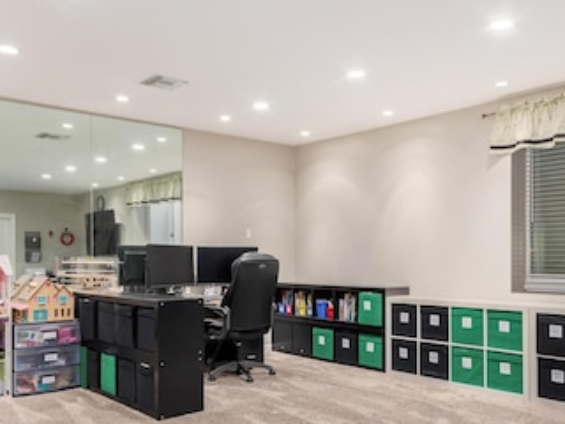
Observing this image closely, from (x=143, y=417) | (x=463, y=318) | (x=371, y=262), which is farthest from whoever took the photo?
(x=371, y=262)

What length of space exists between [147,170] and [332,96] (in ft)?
7.51

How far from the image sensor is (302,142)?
7.35 meters

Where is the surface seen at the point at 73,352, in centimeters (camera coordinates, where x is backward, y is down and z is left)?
(-506, 129, 190)

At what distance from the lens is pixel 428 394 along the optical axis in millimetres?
4669

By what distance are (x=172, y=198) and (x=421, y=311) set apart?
300 cm

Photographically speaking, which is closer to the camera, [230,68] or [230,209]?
[230,68]

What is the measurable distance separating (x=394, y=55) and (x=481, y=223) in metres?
2.05

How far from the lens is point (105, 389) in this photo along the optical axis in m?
4.69

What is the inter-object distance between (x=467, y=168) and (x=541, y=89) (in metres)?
0.97

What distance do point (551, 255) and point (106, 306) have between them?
395 cm

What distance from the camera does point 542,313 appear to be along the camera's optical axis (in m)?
4.39

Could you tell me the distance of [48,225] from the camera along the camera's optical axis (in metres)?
5.58

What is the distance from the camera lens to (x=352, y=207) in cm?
673

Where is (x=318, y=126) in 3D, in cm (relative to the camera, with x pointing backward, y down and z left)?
(-642, -95, -42)

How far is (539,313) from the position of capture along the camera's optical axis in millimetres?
4414

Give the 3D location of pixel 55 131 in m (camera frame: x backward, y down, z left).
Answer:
(-5.70, -0.78, 2.24)

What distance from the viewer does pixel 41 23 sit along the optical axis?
143 inches

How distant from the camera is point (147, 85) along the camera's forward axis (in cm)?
493

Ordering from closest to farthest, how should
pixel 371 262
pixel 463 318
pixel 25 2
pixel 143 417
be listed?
pixel 25 2, pixel 143 417, pixel 463 318, pixel 371 262

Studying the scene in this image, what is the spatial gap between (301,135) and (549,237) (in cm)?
312

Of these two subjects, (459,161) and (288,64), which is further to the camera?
(459,161)

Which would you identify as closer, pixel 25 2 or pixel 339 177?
pixel 25 2
